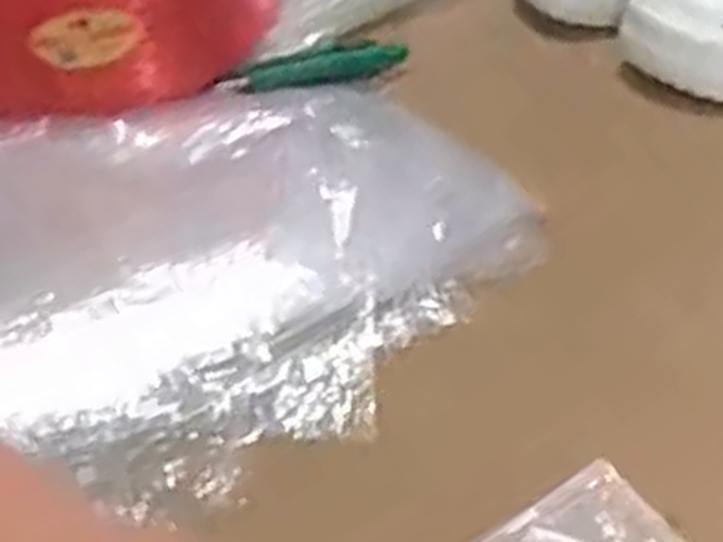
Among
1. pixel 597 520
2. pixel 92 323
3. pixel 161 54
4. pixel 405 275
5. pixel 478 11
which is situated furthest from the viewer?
pixel 478 11

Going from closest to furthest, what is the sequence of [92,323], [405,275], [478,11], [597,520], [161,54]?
[597,520], [92,323], [405,275], [161,54], [478,11]

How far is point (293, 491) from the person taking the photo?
63.3 cm

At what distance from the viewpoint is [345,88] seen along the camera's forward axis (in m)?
0.88

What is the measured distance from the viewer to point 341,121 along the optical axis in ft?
2.72

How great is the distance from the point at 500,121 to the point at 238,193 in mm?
233

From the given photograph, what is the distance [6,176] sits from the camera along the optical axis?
0.77 m

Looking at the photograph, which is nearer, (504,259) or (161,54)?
(504,259)

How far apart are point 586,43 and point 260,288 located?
15.80 inches

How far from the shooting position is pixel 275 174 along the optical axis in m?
0.75

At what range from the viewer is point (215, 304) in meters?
0.66

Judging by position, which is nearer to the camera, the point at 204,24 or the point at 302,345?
the point at 302,345

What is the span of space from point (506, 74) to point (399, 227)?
0.23m

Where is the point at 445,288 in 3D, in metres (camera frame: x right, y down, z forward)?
(0.050, 0.010, 0.724)

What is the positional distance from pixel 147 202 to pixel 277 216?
0.303 ft

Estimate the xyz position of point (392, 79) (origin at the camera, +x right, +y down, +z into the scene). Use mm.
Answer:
(23, -141, 899)

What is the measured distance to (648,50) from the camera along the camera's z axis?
903 mm

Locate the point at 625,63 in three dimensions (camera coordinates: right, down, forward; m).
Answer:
(0.198, -0.156, 0.920)

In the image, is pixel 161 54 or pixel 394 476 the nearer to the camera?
pixel 394 476

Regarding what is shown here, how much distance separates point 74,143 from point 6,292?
103 mm

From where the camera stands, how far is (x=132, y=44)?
2.703 ft

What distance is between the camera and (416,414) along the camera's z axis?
0.66 meters

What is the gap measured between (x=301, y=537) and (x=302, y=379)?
0.273ft
